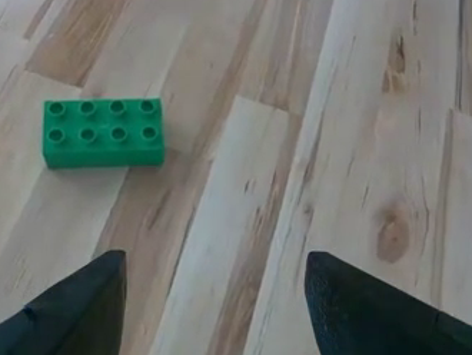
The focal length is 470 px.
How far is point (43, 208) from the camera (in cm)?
25.0
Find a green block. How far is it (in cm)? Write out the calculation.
Position in the image: (100, 132)
Edge pixels: (43, 135), (163, 131)
Apparent size = √((163 - 43)² + (135 - 131)²) = 120 px
Physical size ≈ 6.3 cm
Depth = focal length × physical size / apparent size = 470 × 6.3 / 120 = 24.7 cm
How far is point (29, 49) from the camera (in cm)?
28.7
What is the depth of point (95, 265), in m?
0.10
